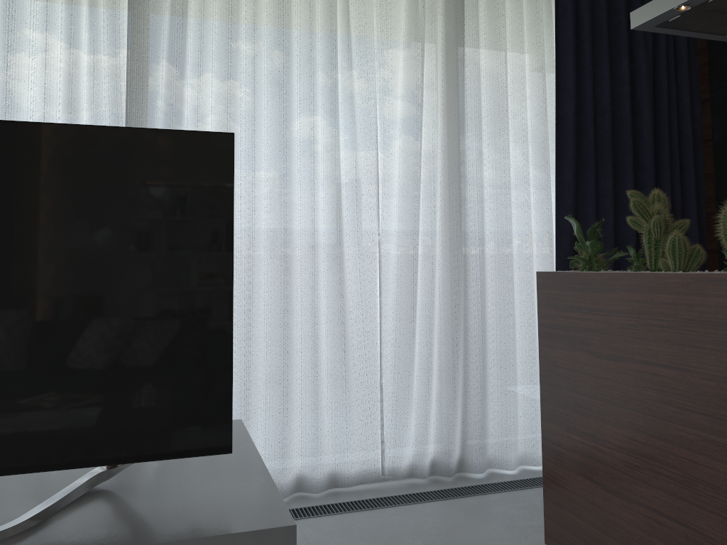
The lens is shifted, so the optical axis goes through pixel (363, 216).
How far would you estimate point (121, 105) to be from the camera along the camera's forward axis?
262 centimetres

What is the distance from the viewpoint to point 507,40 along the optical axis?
3242mm

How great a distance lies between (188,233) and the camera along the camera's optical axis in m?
1.36

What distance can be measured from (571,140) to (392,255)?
1095 mm

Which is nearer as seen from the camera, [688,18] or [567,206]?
[688,18]

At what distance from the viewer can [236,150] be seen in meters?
2.74

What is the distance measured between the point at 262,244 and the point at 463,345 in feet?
3.52

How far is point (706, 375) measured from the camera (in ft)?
5.18

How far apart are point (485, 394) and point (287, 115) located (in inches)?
63.1

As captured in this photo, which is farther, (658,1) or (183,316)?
(658,1)

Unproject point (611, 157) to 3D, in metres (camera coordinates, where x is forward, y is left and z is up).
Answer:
(3.23, -1.28, 0.31)

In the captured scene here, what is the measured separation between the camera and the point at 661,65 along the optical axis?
339cm

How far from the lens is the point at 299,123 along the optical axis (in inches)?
113

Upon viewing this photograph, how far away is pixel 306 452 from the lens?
2.74 m

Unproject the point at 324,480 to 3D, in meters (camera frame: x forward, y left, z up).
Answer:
(2.74, 0.17, -1.15)

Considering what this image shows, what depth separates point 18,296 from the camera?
4.11ft

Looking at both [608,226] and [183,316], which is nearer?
[183,316]

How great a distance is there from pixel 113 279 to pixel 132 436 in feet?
1.08

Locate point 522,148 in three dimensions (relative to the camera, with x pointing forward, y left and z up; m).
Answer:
(3.17, -0.80, 0.34)

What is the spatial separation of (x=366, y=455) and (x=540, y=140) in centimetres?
174

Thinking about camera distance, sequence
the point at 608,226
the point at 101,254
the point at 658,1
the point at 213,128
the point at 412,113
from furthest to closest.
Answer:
the point at 608,226 → the point at 412,113 → the point at 213,128 → the point at 658,1 → the point at 101,254

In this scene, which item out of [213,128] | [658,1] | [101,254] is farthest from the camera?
[213,128]

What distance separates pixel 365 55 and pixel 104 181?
1.84 metres
